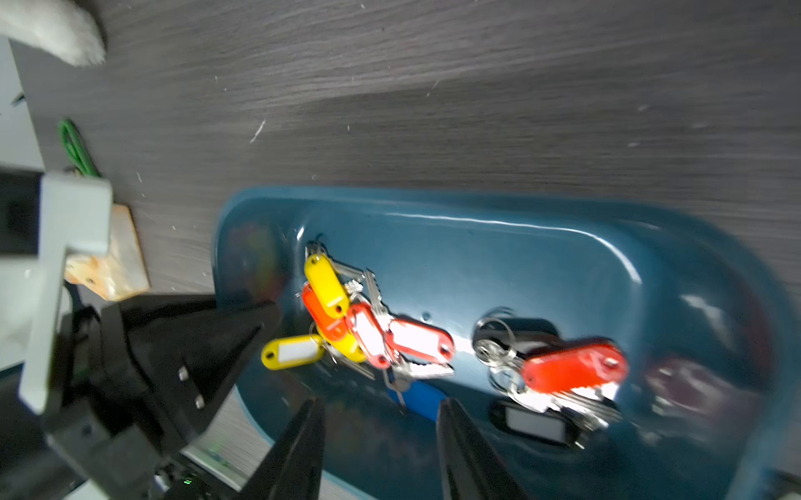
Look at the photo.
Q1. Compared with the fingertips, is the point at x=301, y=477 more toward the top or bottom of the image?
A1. bottom

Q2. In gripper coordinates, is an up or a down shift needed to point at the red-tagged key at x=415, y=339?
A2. down

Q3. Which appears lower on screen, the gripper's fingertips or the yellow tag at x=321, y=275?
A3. the gripper's fingertips

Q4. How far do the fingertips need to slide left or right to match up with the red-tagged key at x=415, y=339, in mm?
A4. 17 millimetres right

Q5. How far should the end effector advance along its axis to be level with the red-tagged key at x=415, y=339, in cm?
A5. 8.2 centimetres

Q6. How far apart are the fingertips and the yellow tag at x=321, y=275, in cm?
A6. 12.5 centimetres

